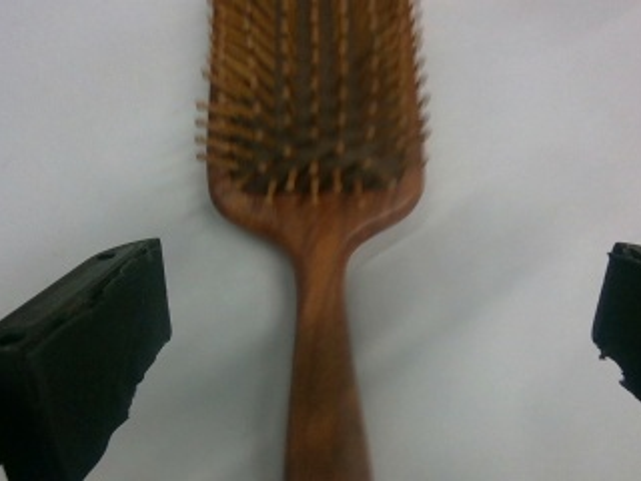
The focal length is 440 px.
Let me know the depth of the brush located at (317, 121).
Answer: 151 mm
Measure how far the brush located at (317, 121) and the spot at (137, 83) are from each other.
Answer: 89 mm
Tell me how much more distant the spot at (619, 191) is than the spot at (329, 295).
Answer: 27 mm
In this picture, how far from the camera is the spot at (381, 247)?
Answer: 173 mm
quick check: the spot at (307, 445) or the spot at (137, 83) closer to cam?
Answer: the spot at (307, 445)
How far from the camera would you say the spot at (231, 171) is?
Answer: 160 mm
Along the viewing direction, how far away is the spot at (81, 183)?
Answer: 178 mm
